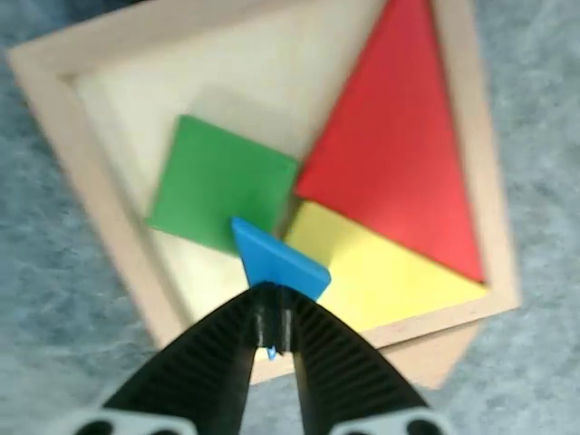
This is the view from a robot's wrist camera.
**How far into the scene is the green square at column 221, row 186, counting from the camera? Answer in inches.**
The camera sees the green square at column 221, row 186 at a depth of 4.6in.

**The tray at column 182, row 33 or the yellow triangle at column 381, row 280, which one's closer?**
Of the yellow triangle at column 381, row 280 and the tray at column 182, row 33, the camera is closer to the tray.

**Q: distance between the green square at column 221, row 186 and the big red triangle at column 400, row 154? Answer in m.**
The real-world distance between the green square at column 221, row 186 and the big red triangle at column 400, row 154 is approximately 0.053m.

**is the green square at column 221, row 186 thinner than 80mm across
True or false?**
True

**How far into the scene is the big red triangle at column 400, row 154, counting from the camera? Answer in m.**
Seen from the camera, the big red triangle at column 400, row 154 lies at a depth of 0.120m.

